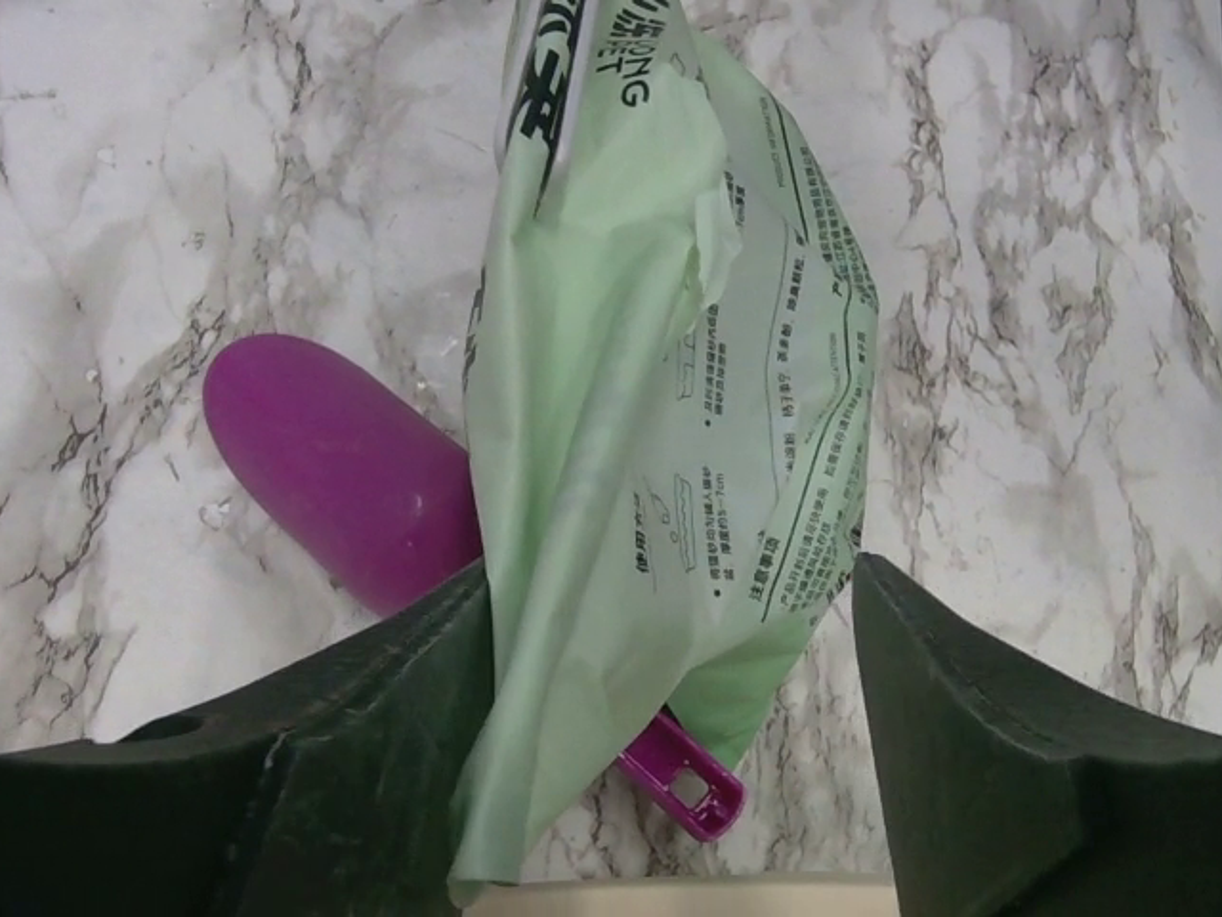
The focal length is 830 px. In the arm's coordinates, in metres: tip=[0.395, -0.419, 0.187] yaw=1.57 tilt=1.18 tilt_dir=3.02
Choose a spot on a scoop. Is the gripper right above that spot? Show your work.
Scoop: pixel (354, 472)
Spot straight below the gripper: (647, 596)
Offset right in the picture ≈ -0.074 m
Offset up in the picture ≈ 0.048 m
Picture right, in the arm's axes = (cos(yaw), sin(yaw)) = (cos(1.57), sin(1.57)) = (0.001, 1.000)
Picture up, in the arm's axes = (-sin(yaw), cos(yaw)) = (-1.000, 0.001)
Move = offset right × picture right + offset up × picture up = -0.074 × (0.001, 1.000) + 0.048 × (-1.000, 0.001) = (-0.048, -0.074) m
Goal = tip + move = (0.395, -0.419) + (-0.048, -0.074) = (0.347, -0.493) m
Length of the move = √((-0.048)² + (-0.074)²) = 0.088 m
Lined up (within 0.02 m)? 0.088 ≥ 0.02, so no
